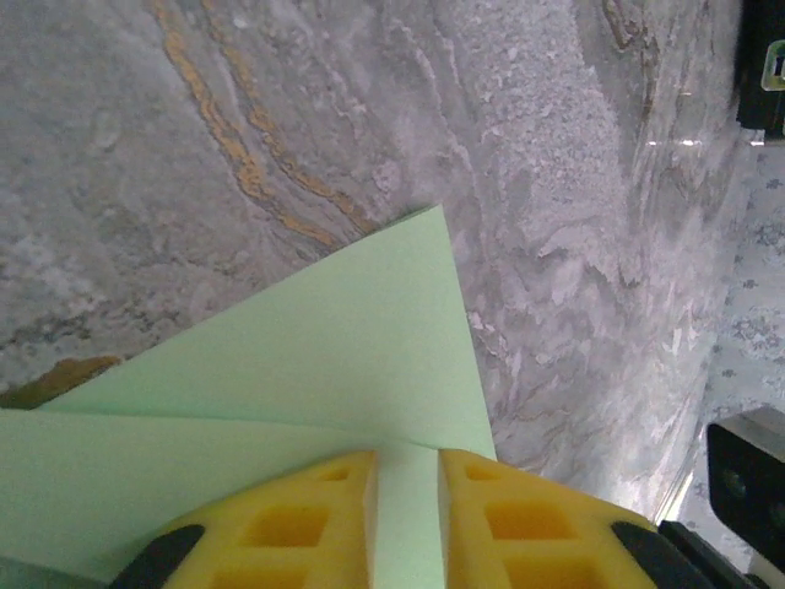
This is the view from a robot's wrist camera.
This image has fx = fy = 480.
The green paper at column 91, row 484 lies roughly 0.054m from the fingertips.
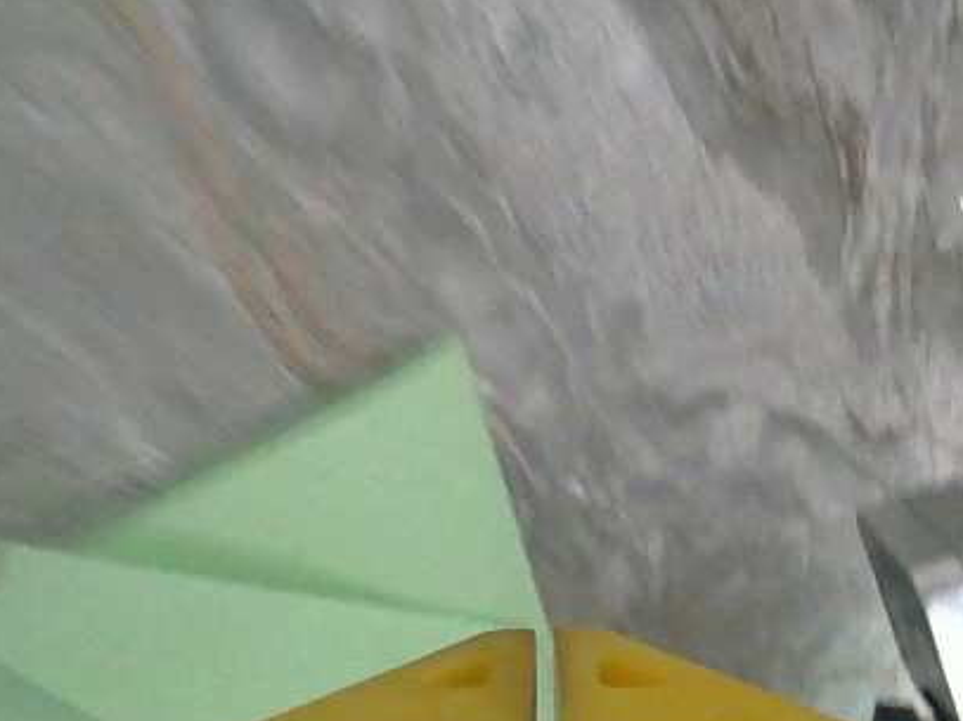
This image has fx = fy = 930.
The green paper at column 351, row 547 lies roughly 0.068m from the fingertips.
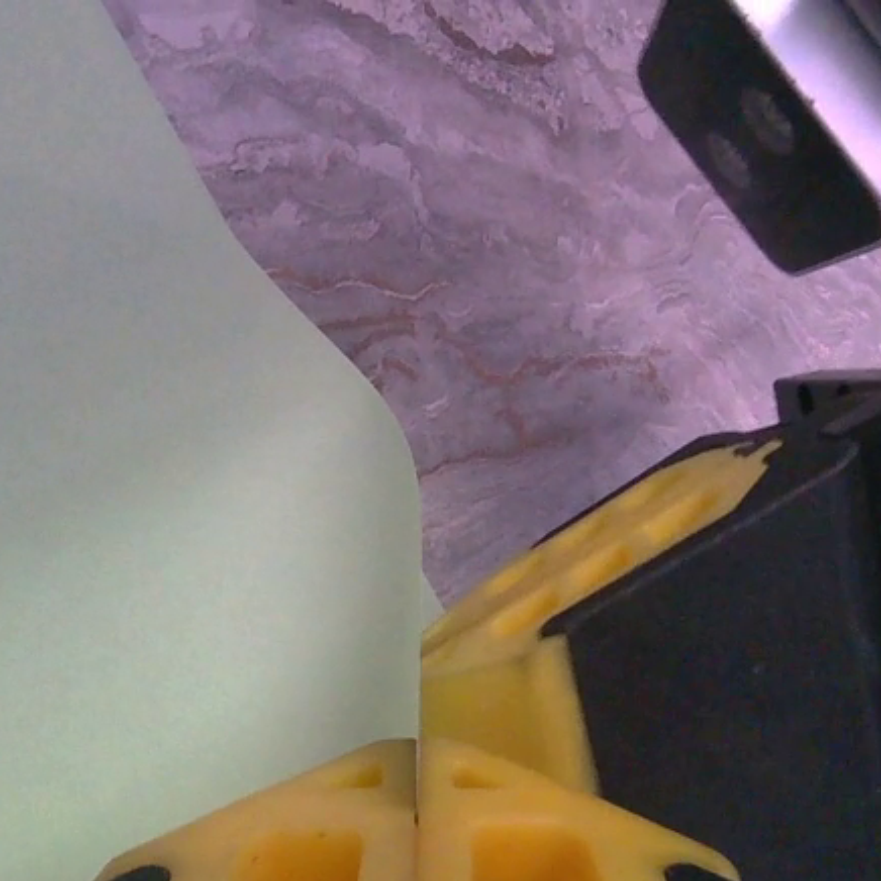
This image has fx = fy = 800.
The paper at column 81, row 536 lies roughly 0.057m from the fingertips.
